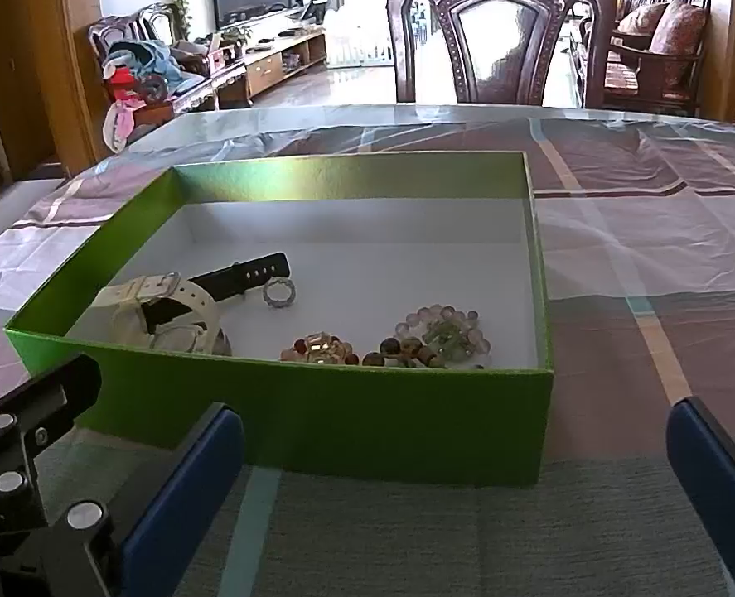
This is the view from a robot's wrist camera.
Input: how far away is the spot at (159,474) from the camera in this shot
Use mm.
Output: 86 mm
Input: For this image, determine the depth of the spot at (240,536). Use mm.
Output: 207 mm
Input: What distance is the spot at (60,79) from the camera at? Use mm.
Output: 2639 mm
